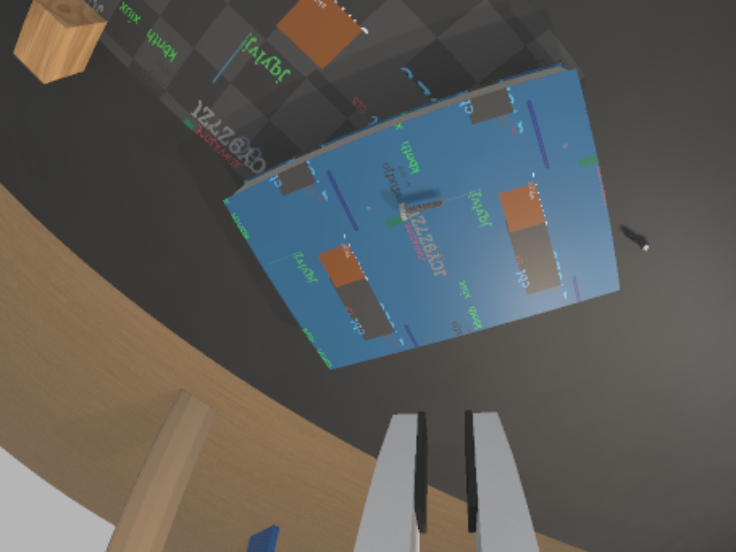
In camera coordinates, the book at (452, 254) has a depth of 0.25 m.
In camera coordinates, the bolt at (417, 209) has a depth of 0.24 m.
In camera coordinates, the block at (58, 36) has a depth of 0.20 m.
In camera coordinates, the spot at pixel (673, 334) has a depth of 0.30 m.
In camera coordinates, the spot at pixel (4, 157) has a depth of 0.30 m.
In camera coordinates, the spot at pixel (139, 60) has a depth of 0.25 m.
